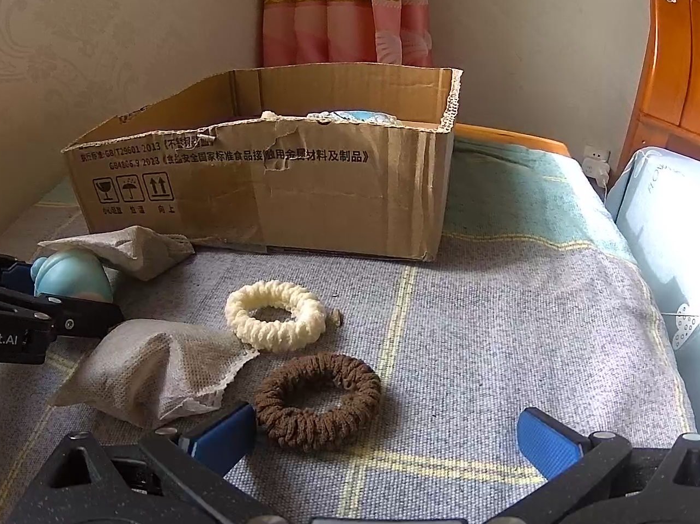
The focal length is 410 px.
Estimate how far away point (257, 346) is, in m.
0.169
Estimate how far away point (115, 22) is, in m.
0.334
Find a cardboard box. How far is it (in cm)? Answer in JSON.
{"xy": [194, 164], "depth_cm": 19.2}
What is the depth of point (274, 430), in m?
0.136
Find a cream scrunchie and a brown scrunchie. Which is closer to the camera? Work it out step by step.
Cream scrunchie: pixel (287, 336), depth ≈ 16.9 cm
Brown scrunchie: pixel (306, 429), depth ≈ 13.5 cm
Compare the depths: 13.5 < 16.9
Closer: brown scrunchie
